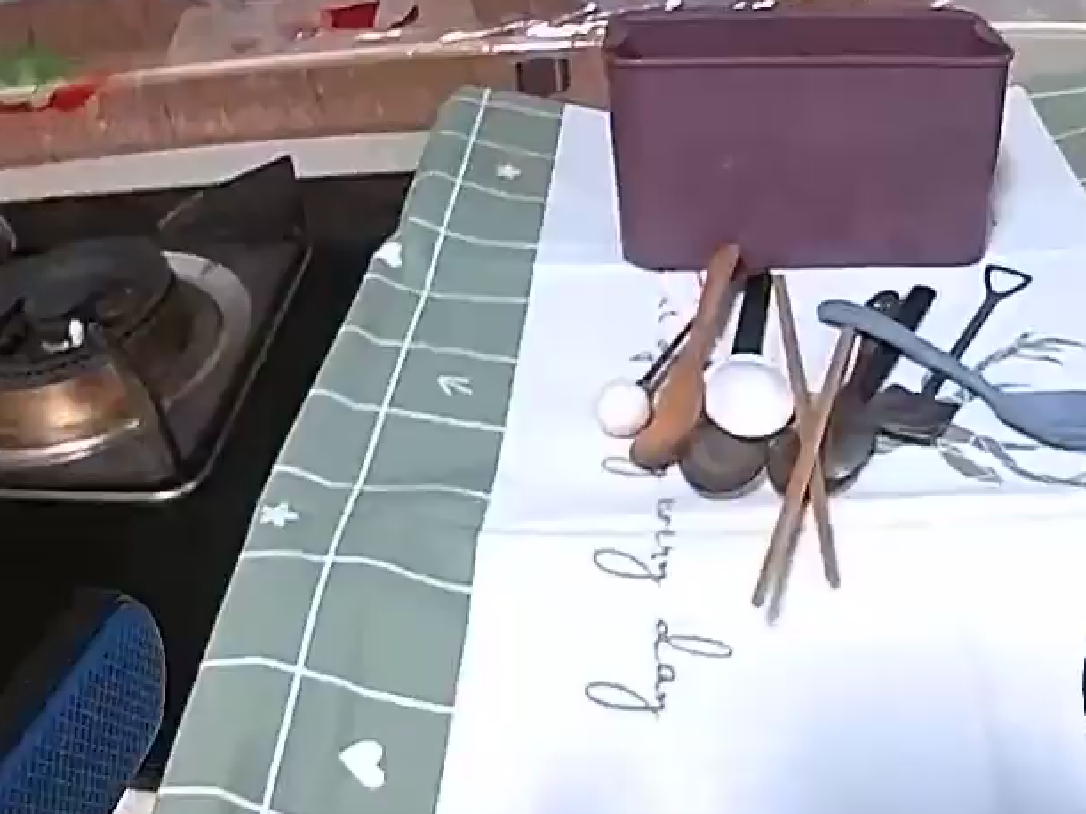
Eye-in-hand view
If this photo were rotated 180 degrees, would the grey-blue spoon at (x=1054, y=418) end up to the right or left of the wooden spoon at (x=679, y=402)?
left
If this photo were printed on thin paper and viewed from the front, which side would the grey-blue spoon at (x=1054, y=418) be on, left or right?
right
